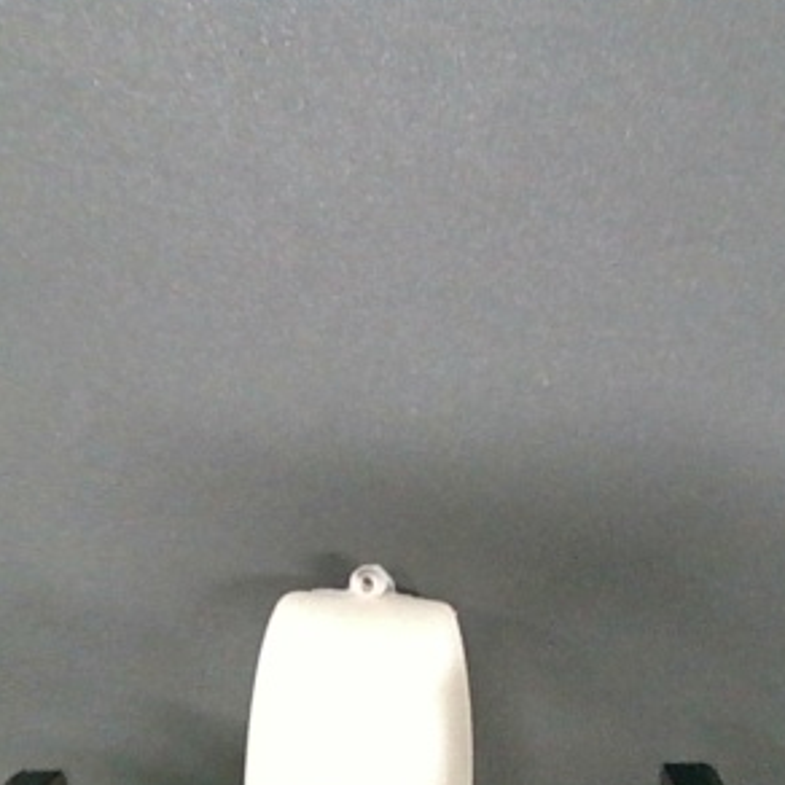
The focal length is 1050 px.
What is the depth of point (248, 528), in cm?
19.4
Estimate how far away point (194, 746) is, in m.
0.203
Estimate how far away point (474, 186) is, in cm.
18.0
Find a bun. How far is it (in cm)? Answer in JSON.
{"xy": [356, 770], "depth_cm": 16.7}
